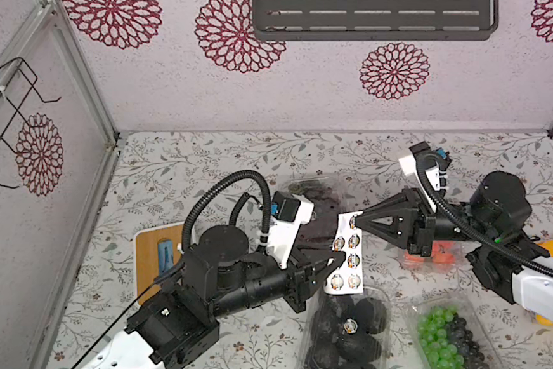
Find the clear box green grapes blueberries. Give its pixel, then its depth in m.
(458, 352), 0.832 m
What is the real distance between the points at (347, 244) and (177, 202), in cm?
56.6
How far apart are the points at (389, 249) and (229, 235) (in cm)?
55.2
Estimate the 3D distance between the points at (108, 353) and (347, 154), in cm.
80.7
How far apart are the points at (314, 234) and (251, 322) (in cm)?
21.5
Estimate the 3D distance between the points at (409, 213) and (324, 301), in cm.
31.6
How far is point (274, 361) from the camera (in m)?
0.87
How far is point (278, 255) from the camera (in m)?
0.62
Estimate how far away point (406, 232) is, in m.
0.66
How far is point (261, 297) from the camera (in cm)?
59.2
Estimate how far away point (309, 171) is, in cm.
115.5
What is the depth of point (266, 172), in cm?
115.8
